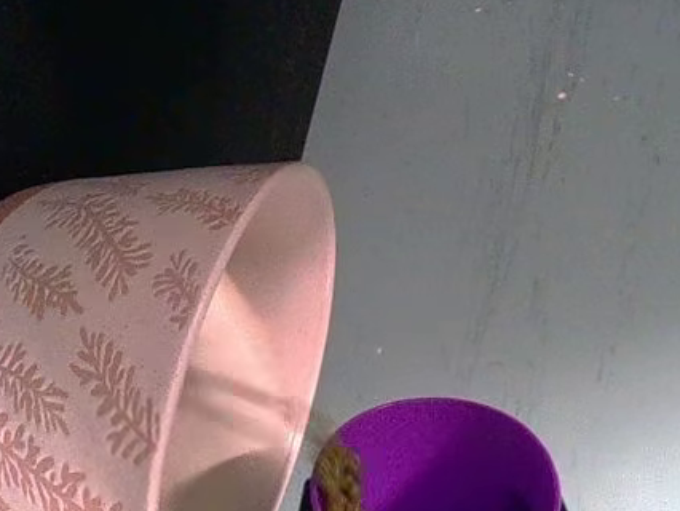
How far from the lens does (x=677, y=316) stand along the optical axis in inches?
25.15

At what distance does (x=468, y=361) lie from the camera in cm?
67.0

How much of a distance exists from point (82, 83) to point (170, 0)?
5.8 centimetres

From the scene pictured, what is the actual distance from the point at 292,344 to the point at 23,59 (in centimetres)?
13.0

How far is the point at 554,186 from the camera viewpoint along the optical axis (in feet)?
2.24

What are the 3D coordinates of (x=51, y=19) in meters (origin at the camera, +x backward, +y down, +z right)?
(-0.182, -0.066, -0.080)

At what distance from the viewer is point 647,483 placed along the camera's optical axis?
2.030 ft

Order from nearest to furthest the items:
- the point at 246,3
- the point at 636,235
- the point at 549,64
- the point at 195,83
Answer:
the point at 195,83 → the point at 246,3 → the point at 636,235 → the point at 549,64

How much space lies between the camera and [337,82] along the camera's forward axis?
2.459 ft

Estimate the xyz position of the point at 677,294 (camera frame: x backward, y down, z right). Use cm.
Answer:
(-64.2, 4.2, 36.0)

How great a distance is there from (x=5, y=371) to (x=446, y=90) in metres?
0.65

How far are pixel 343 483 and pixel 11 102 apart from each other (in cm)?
13.2

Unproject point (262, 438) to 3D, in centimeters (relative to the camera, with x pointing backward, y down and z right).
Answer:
(-24.0, 7.0, -2.9)

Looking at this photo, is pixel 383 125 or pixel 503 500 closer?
pixel 503 500

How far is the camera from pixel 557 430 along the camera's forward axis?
0.64 meters

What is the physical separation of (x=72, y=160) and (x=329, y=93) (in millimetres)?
572

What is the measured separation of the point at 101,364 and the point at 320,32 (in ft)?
1.04

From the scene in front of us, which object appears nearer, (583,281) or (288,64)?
(288,64)

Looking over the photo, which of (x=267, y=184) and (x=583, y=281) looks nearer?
(x=267, y=184)

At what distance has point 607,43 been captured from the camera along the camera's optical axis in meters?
0.70

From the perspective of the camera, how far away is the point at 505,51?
718 mm

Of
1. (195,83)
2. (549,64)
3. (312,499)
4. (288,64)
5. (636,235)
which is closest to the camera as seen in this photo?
(312,499)

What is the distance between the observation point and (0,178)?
0.581ft
